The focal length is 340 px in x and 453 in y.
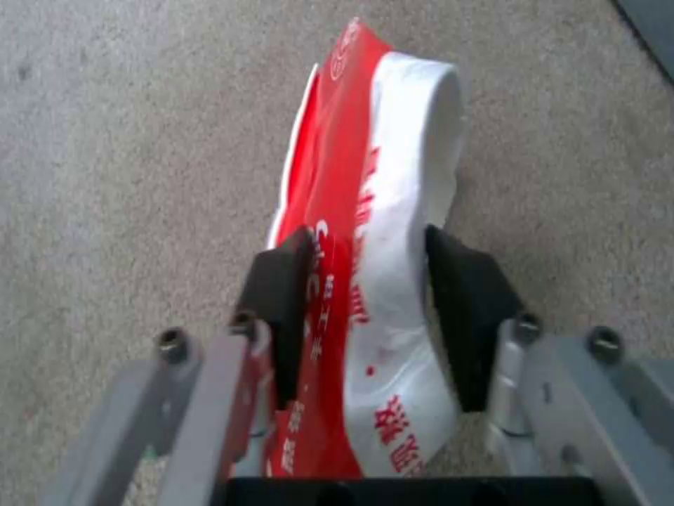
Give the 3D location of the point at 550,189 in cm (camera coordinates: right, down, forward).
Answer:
(10.4, -2.0, 16.8)

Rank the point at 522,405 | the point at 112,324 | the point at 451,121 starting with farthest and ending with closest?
the point at 112,324
the point at 451,121
the point at 522,405

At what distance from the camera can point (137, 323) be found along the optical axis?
0.17 m

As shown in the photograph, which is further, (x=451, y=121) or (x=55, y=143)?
(x=55, y=143)

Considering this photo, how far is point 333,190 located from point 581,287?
0.12 meters

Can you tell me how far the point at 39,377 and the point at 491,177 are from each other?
22.7 cm

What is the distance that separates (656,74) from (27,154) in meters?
0.34

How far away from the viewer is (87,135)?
0.637 feet

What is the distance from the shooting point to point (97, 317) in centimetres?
16.6

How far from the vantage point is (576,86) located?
181 mm

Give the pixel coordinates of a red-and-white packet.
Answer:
(365, 211)

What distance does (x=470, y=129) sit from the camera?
0.18 meters

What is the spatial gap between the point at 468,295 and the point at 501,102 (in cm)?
12.2

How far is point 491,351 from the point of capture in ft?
0.29

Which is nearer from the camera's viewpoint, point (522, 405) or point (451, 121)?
point (522, 405)

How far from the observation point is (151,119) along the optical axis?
7.59 inches

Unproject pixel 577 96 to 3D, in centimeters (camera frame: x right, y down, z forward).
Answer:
(12.5, -5.7, 18.0)

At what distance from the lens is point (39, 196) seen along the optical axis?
18.5 cm
